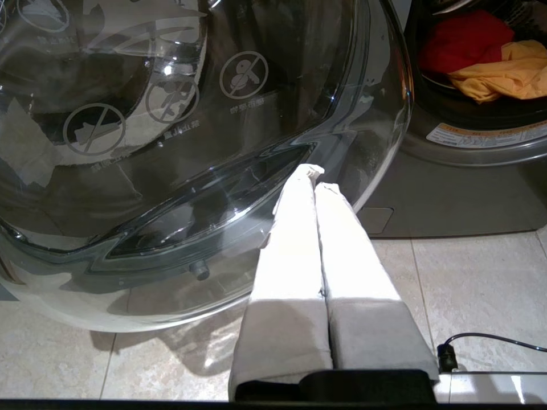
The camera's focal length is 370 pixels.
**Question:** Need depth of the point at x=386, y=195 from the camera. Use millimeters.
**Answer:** 756 mm

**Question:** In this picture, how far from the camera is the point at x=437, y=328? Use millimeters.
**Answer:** 798 mm

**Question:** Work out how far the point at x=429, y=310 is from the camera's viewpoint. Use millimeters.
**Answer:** 820 mm

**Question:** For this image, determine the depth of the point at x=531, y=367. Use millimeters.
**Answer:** 751 mm

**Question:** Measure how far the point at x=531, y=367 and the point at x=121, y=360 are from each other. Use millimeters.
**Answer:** 851 mm

